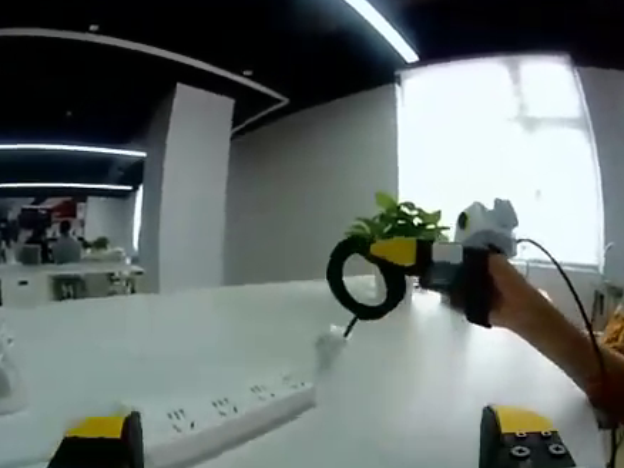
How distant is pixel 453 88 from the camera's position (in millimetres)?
2204

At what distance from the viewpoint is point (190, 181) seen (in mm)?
3113

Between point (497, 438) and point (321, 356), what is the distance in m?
0.405

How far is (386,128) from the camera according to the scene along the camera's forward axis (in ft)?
8.692

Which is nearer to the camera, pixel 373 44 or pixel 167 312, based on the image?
pixel 167 312

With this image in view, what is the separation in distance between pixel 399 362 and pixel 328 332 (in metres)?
0.192

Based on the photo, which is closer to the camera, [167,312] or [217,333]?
[217,333]

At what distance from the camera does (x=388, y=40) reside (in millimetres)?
1982

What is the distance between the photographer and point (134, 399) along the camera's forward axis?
10.14 inches

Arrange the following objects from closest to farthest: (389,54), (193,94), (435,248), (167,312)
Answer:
(435,248) → (167,312) → (389,54) → (193,94)

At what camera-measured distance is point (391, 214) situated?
1.014 metres

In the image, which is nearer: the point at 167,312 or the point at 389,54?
the point at 167,312

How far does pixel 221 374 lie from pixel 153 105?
13.159ft

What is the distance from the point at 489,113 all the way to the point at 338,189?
1625mm

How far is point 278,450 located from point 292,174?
3.305 metres

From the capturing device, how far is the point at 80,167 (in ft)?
12.733

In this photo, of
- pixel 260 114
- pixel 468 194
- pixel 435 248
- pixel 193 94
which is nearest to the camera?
pixel 435 248

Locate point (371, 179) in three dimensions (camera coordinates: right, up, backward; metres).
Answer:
(0.546, 0.509, -2.741)

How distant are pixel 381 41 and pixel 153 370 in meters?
2.928

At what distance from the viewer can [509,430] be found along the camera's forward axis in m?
0.066

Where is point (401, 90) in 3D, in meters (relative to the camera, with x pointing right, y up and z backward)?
(0.835, 1.382, -2.544)

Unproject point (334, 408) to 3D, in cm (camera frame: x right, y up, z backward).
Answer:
(2.5, -18.6, -28.3)

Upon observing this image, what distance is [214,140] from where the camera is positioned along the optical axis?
329.6 cm
